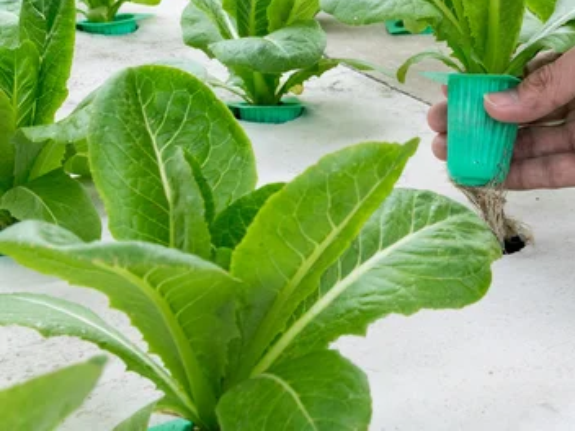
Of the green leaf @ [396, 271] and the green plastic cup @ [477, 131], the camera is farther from the green plastic cup.
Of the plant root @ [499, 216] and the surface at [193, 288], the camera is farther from the plant root @ [499, 216].
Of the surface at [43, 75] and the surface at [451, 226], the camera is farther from the surface at [43, 75].
